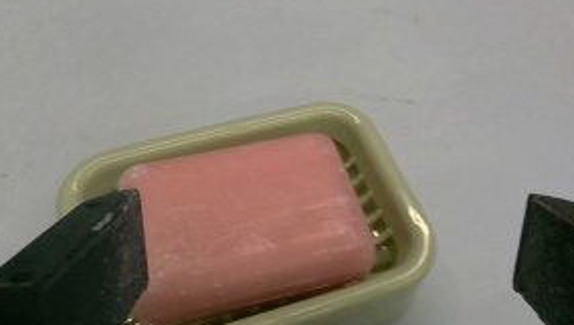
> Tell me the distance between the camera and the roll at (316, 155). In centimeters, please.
I don't see any roll in this image.
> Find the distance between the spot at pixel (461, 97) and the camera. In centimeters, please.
From the viewpoint of this photo, the spot at pixel (461, 97) is 23.1 centimeters away.
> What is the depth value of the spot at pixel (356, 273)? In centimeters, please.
The spot at pixel (356, 273) is at a depth of 13.7 centimeters.
